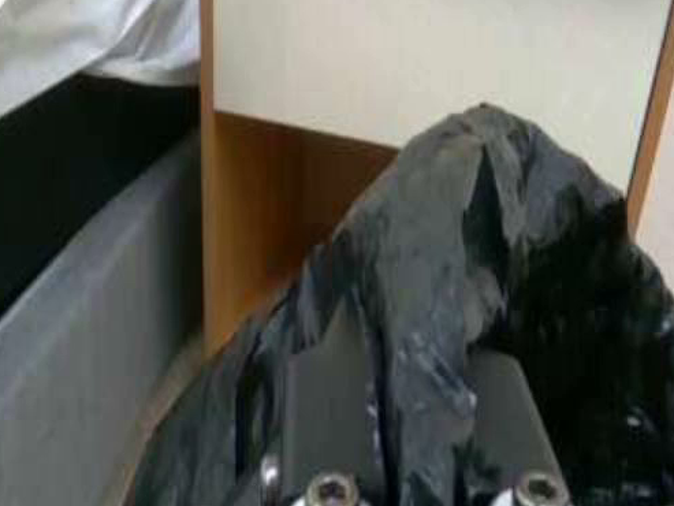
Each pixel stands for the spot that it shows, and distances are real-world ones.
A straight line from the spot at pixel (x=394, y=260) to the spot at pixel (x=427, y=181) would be 22 millimeters long.
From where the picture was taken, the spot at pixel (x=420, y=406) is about 102 millimeters away.
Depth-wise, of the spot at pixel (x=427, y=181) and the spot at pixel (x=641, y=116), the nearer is the spot at pixel (x=427, y=181).
